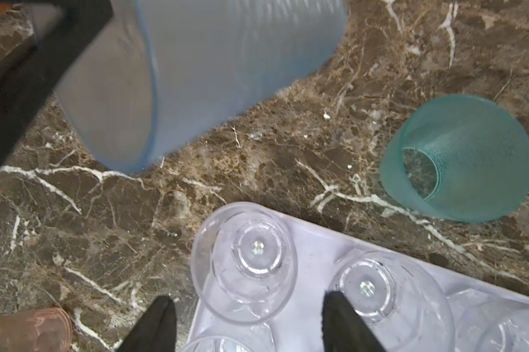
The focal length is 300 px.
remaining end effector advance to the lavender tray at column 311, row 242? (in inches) The lavender tray at column 311, row 242 lies ahead of the gripper tips, along the gripper axis, by 6.6in.
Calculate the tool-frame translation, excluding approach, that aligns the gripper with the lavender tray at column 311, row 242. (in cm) The alignment correction needed for the lavender tray at column 311, row 242 in the gripper's own frame is 6.5cm right and 14.0cm down.
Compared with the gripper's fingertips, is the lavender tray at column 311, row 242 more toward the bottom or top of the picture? The lavender tray at column 311, row 242 is nearer the top of the picture than the gripper's fingertips.
